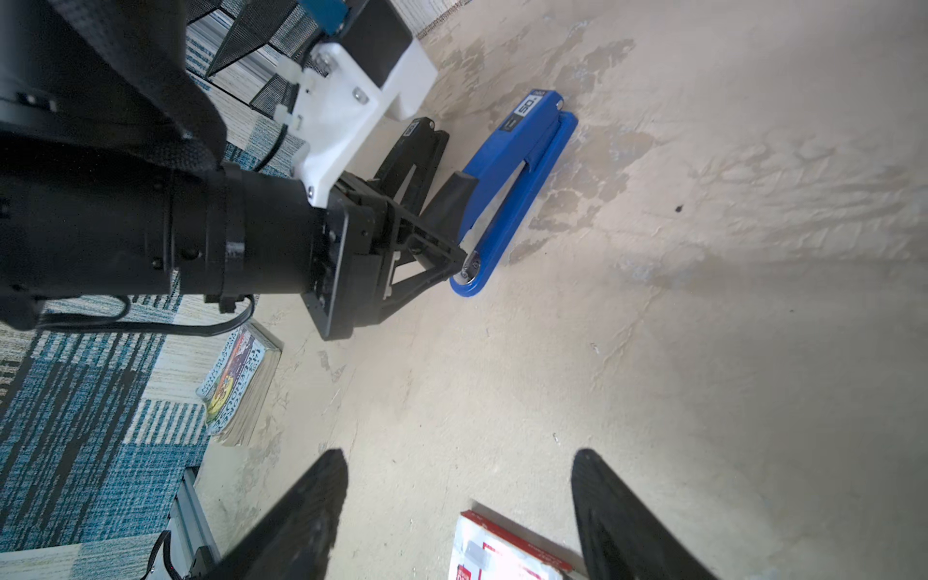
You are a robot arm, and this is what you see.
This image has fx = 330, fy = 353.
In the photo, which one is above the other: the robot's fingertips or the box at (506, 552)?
The robot's fingertips
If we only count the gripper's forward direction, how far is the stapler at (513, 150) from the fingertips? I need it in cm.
Around 18 cm
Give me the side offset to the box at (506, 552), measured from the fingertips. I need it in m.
Right 0.03 m
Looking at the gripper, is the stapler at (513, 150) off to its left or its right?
Right
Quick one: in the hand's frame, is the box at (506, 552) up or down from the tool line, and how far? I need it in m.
Down 0.11 m
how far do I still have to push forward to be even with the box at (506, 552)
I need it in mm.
Around 34 mm
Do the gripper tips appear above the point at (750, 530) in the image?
Yes
